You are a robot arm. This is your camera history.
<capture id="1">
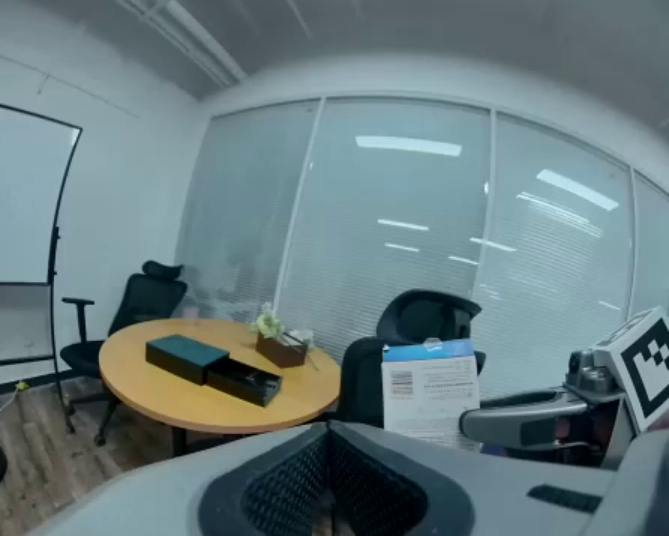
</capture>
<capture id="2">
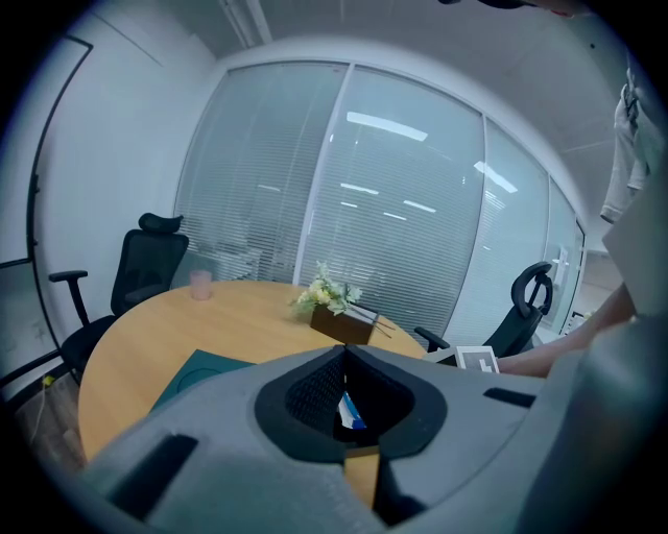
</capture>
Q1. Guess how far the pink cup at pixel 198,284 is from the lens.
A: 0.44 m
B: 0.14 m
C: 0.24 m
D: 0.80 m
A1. A: 0.44 m

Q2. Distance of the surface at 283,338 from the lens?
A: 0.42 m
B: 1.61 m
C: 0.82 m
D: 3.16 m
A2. A: 0.42 m

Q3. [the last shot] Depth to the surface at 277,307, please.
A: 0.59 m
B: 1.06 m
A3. A: 0.59 m

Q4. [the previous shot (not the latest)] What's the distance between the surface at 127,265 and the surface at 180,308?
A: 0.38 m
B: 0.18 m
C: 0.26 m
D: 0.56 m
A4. D: 0.56 m

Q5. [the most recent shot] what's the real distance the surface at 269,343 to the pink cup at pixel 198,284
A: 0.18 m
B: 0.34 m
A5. B: 0.34 m

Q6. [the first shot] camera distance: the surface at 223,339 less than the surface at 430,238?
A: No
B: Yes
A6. B: Yes

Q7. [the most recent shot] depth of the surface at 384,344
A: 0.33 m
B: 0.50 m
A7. B: 0.50 m

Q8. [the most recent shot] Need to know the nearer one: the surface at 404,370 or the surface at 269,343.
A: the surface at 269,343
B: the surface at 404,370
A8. B: the surface at 404,370

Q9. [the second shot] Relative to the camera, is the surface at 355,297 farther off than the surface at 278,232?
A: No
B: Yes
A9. A: No

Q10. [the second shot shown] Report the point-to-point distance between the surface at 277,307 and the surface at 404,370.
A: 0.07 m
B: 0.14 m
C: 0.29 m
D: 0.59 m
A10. D: 0.59 m

